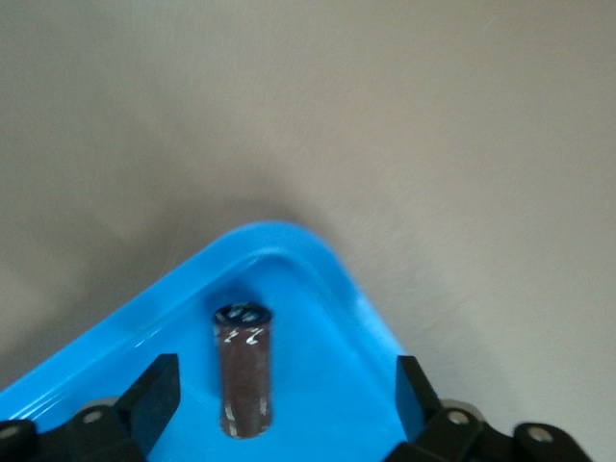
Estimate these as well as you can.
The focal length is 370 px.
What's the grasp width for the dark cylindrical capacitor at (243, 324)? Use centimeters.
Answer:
2.2 centimeters
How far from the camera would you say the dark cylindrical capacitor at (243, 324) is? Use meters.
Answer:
0.160 meters
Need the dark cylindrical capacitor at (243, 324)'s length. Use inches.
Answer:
2.5 inches
